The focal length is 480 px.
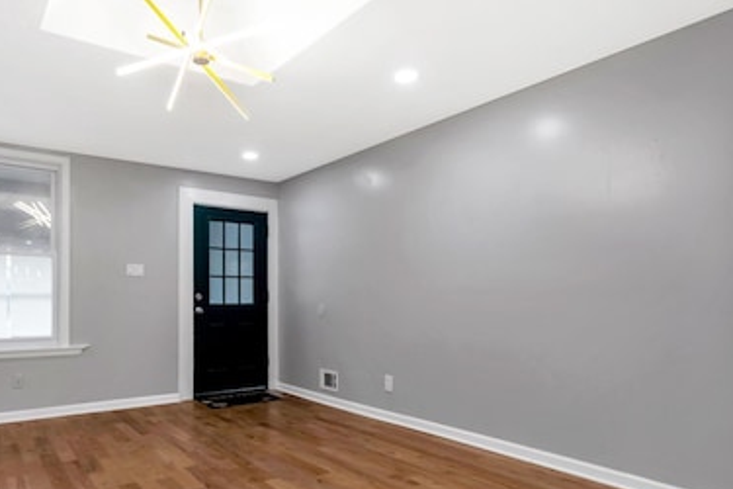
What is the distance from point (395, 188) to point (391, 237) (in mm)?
421

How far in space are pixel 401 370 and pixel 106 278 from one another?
2931mm

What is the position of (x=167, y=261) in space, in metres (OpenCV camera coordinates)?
(-2.10, 0.18, 4.74)

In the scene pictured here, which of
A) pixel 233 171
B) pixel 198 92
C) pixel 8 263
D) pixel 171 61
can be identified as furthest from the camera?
pixel 233 171

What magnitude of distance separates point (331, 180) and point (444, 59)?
220 centimetres

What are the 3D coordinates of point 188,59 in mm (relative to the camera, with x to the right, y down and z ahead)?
(-953, -962, 2508)

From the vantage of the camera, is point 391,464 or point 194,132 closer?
point 391,464

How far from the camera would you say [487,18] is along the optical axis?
8.50 ft

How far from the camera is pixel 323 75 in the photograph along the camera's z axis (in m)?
3.08

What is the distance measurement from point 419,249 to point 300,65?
5.77ft

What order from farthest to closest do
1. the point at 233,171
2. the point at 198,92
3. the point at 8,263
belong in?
the point at 233,171 > the point at 8,263 > the point at 198,92

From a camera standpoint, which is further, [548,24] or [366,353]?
[366,353]

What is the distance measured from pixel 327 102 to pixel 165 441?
2760 millimetres

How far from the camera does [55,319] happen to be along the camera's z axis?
160 inches

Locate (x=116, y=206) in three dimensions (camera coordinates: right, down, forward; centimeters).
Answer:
(-249, -37, 447)

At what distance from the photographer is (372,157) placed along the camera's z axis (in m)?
4.54

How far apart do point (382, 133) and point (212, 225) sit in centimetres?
220

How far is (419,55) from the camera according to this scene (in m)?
2.92

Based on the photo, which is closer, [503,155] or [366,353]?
[503,155]

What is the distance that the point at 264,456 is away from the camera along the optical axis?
3056mm

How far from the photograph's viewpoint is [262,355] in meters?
5.41

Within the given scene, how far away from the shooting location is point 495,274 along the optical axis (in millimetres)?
3497

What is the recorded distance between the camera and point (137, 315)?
4497mm
